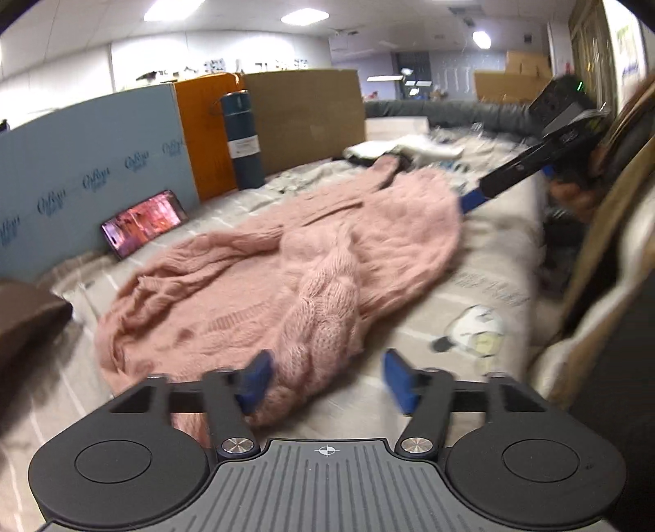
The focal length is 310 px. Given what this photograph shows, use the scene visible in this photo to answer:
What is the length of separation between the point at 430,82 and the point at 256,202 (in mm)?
6310

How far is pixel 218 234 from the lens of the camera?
29.1 centimetres

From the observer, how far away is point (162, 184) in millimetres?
469

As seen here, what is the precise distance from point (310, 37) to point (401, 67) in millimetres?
1941

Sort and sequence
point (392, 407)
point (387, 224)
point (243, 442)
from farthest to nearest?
point (387, 224) > point (392, 407) > point (243, 442)

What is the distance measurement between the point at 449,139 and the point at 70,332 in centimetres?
90.8

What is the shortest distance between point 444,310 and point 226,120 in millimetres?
568

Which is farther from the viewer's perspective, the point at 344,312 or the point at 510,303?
the point at 510,303

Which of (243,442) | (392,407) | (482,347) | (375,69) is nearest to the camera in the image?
(243,442)

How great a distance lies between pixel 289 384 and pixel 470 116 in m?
2.08

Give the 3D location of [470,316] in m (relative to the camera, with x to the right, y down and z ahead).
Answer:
(0.094, 0.025, 0.189)

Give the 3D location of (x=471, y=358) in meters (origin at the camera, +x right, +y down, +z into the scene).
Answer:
(0.082, 0.046, 0.160)

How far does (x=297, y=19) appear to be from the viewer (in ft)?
11.34

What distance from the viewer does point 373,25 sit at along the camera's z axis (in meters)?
3.99

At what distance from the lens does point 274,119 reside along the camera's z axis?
0.68 m

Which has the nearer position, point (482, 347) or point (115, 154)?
point (482, 347)

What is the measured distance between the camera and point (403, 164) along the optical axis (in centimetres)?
54.7

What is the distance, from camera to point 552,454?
46 mm

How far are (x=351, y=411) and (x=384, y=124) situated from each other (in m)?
1.04

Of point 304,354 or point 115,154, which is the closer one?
point 304,354

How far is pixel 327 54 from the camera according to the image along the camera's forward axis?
4.87 meters

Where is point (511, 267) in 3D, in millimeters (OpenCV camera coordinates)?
(157, -11, 229)

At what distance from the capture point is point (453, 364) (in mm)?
159
